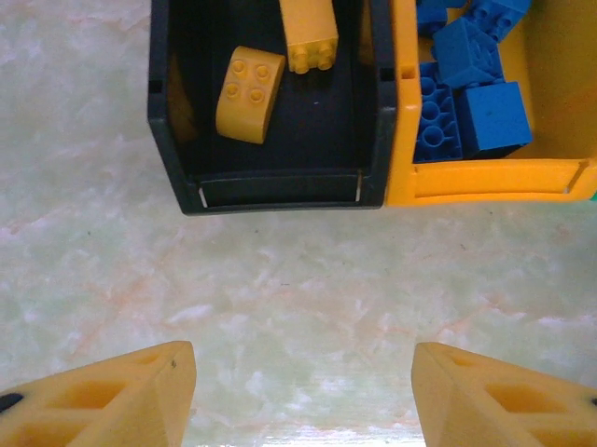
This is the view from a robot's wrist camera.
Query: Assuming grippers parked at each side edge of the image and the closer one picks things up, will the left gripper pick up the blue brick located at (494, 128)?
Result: no
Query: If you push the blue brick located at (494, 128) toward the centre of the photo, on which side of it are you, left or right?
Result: right
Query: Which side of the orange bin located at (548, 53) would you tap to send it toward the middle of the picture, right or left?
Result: right
